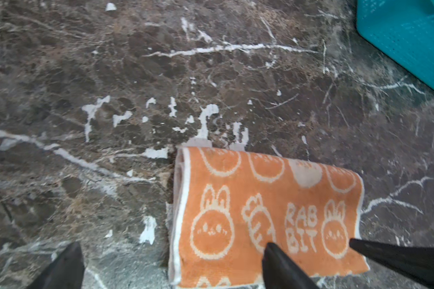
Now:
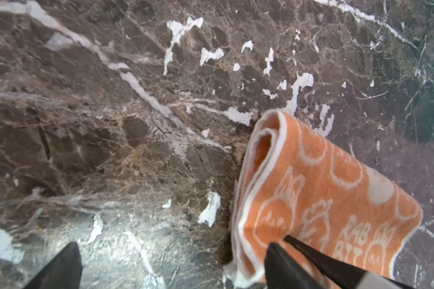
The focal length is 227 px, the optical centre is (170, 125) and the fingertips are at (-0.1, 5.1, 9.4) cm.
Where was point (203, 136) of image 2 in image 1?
[129, 176]
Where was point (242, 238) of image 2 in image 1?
[179, 253]
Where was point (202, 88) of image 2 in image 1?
[120, 142]
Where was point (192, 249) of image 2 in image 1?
[139, 265]
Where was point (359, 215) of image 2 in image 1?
[296, 201]
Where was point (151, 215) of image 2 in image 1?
[97, 245]
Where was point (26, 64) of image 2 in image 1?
out of view
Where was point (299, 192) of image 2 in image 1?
[228, 199]
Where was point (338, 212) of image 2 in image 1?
[273, 203]
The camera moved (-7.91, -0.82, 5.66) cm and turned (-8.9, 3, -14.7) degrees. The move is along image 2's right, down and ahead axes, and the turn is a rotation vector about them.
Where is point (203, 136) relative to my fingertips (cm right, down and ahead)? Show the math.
In image 1: (129, 176)
Lens distortion: small
With the camera's turn undone = (129, 176) rotated by (8.9, -3, 14.7) degrees = (110, 127)
Shift in x = 110 − 203 = -93 px
Pixels from centre = 110 − 170 = -60 px
Depth = (focal length × move right − pixels from centre × move ahead) ÷ shift = (227 × (-7.91) − (-60) × 5.66) ÷ (-93) = (-1795.57 − (-339.6)) ÷ (-93) = -1455.97 ÷ (-93) = 15.7 cm
Right of the camera = (x − centre x) × depth ÷ focal length = (203 − 170) × 15.7 ÷ 227 = 2.3 cm
Down from the camera = (y − centre y) × depth ÷ focal length = (136 − 125) × 15.7 ÷ 227 = 0.8 cm
From the fingertips = (right, down, depth) − fingertips = (2.3, 0.8, 15.7) − (-0.1, 5.1, 9.4) = (2.4, -4.3, 6.3) cm
Between the fingers? no
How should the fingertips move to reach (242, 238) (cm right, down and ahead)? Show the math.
In image 1: (179, 253)
Lens distortion: small
With the camera's turn undone = (179, 253) rotated by (8.9, -3, 14.7) degrees = (141, 207)
Shift in x = 141 − 242 = -101 px
Pixels from centre = 141 − 170 = -29 px
Depth = (focal length × move right − pixels from centre × move ahead) ÷ shift = (227 × (-7.91) − (-29) × 5.66) ÷ (-101) = (-1795.57 − (-164.14)) ÷ (-101) = -1631.43 ÷ (-101) = 16.2 cm
Right of the camera ≈ 5.2 cm
Down from the camera ≈ 7.6 cm
From the fingertips = (right, down, depth) − fingertips = (5.2, 7.6, 16.2) − (-0.1, 5.1, 9.4) = (5.3, 2.5, 6.8) cm
Between the fingers? no
